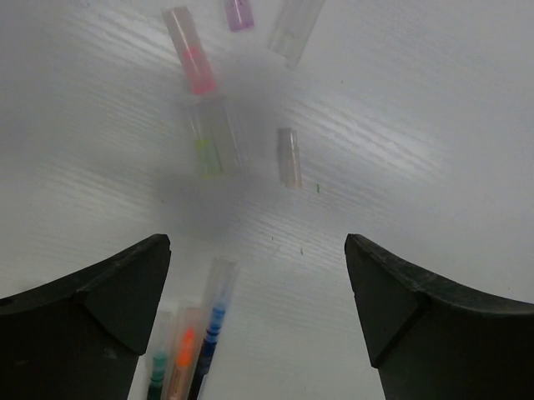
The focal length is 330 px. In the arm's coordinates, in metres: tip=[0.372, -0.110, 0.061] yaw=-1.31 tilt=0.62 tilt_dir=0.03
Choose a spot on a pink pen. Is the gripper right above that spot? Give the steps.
Pink pen: at (178, 20)
Where the gripper would land: (246, 208)
Error right in the image ≈ -0.031 m
Error up in the image ≈ 0.099 m
Image right, in the arm's axes = (cos(yaw), sin(yaw)) = (cos(-1.31), sin(-1.31)) = (0.258, -0.966)
Image up, in the arm's axes = (-sin(yaw), cos(yaw)) = (0.966, 0.258)
Move = error right × image right + error up × image up = -0.031 × (0.258, -0.966) + 0.099 × (0.966, 0.258) = (0.088, 0.055) m
New position = tip + move = (0.372, -0.110) + (0.088, 0.055) = (0.460, -0.055) m
Distance to move = √(0.088² + 0.055²) = 0.104 m
Lined up (within 0.02 m)? 0.104 ≥ 0.02, so no
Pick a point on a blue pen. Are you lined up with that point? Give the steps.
Blue pen: at (229, 274)
Where the gripper would land: (246, 208)
Error right in the image ≈ -0.012 m
Error up in the image ≈ -0.044 m
Image right, in the arm's axes = (cos(yaw), sin(yaw)) = (cos(-1.31), sin(-1.31)) = (0.258, -0.966)
Image up, in the arm's axes = (-sin(yaw), cos(yaw)) = (0.966, 0.258)
Move = error right × image right + error up × image up = -0.012 × (0.258, -0.966) + (-0.044) × (0.966, 0.258) = (-0.046, 0.000) m
New position = tip + move = (0.372, -0.110) + (-0.046, 0.000) = (0.326, -0.110) m
Distance to move = √((-0.046)² + 0.000²) = 0.046 m
Lined up (within 0.02 m)? 0.046 ≥ 0.02, so no
